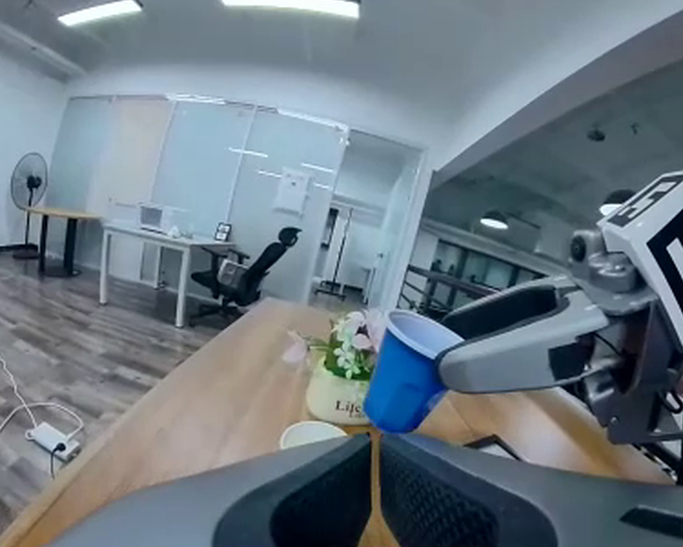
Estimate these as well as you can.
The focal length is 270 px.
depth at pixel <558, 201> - 12ft
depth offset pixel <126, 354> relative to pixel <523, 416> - 4ft
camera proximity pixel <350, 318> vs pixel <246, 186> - pixel <350, 318>
